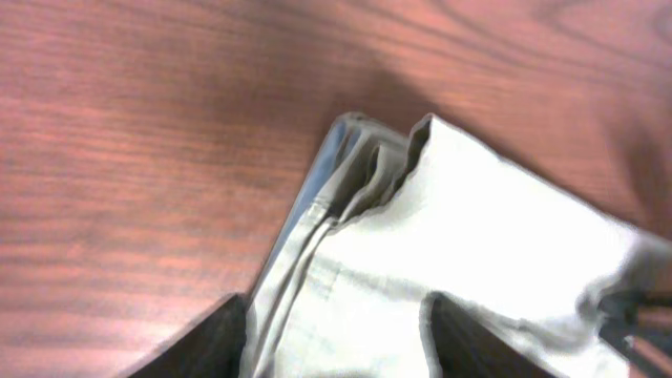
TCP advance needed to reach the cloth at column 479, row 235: 123 millimetres
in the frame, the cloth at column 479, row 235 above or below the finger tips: above
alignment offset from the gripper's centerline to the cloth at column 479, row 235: 96 millimetres right / 57 millimetres down
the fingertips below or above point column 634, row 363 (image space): above
